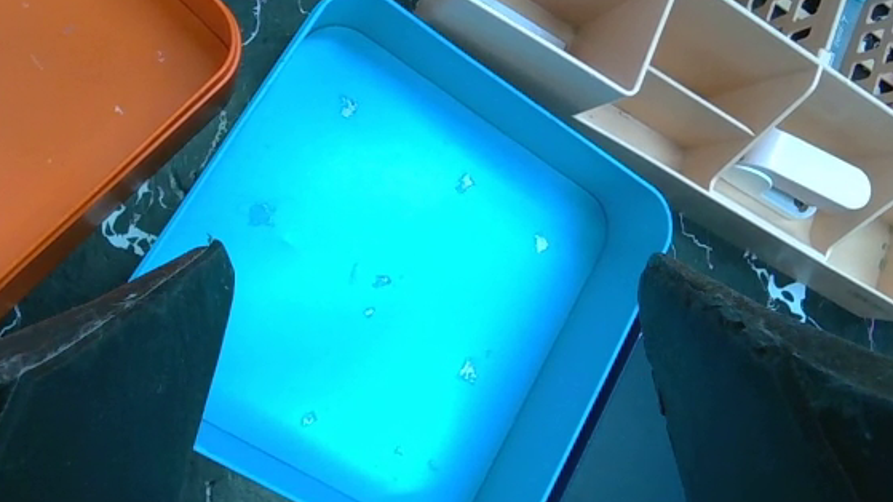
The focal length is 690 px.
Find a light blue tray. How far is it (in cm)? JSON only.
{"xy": [440, 232], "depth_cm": 33.4}
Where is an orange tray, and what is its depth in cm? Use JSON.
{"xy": [7, 43], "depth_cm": 28.2}
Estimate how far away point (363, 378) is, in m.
0.32
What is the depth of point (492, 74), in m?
0.29
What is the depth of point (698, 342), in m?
0.11
